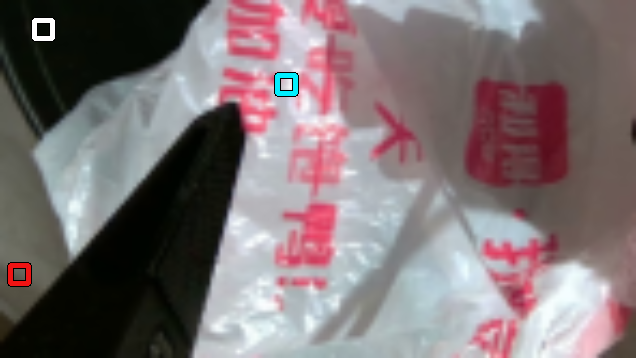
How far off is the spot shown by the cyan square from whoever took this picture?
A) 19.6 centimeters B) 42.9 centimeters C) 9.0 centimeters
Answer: A
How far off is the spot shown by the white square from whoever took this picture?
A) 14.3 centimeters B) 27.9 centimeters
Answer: B
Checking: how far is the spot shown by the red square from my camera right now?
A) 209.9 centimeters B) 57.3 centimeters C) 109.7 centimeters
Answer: C
